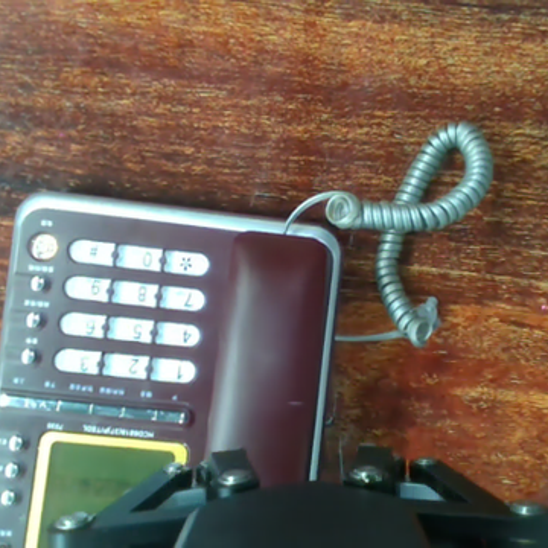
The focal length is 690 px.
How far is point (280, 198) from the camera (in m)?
0.374
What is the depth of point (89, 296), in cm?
34.2
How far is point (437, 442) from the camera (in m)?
0.399
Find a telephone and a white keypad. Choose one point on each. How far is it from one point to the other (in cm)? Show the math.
Telephone: at (168, 337), depth ≈ 34.4 cm
White keypad: at (87, 288), depth ≈ 34.2 cm
Offset in the image plane ≈ 4.6 cm
Depth offset = 34.4 − 34.2 = 0.2 cm
Distance = √(offset in the image plane² + depth offset²) = √(4.6² + 0.2²) = 4.6 cm
